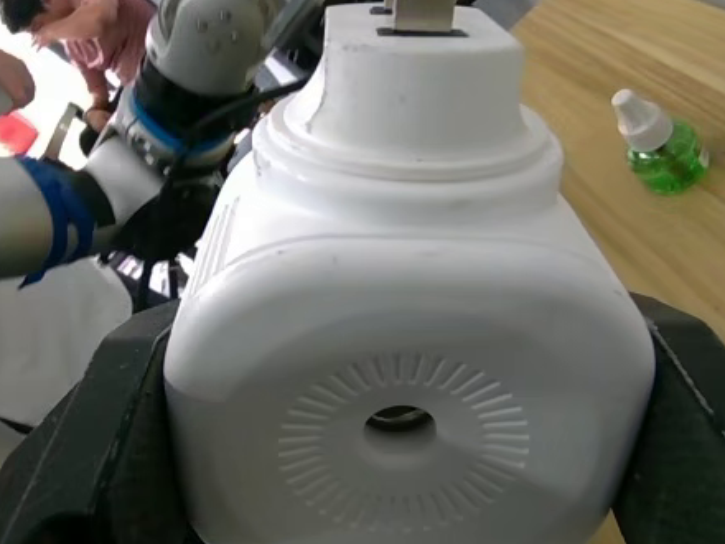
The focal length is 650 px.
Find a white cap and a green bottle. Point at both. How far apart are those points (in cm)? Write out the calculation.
White cap: pixel (645, 124), depth ≈ 39.8 cm
Green bottle: pixel (666, 152), depth ≈ 40.5 cm
Difference in the image plane ≈ 2.4 cm
Depth difference = 40.5 − 39.8 = 0.7 cm
Distance = √(difference in the image plane² + depth difference²) = √(2.4² + 0.7²) = 2.5 cm
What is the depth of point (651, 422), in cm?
7.6
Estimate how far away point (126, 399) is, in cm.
6.9
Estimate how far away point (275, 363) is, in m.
0.068
